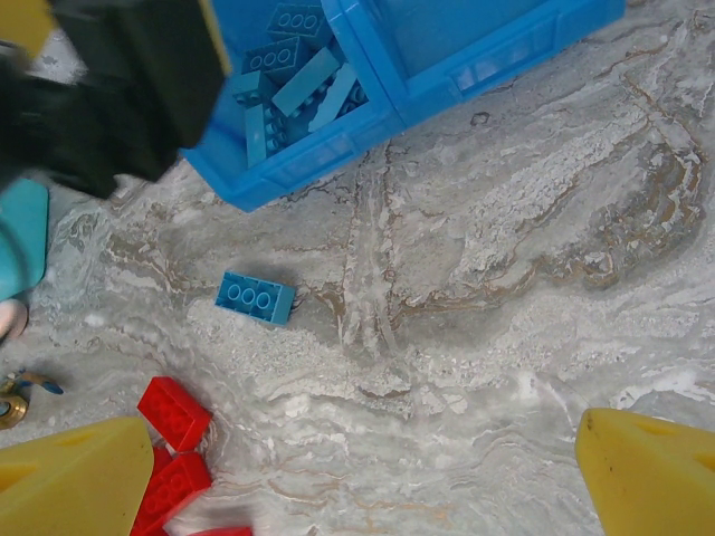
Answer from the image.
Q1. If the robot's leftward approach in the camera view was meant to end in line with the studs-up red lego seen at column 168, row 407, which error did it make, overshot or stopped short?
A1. Stopped short.

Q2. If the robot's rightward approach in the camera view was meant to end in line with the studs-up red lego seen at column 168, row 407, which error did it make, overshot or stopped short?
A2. Overshot.

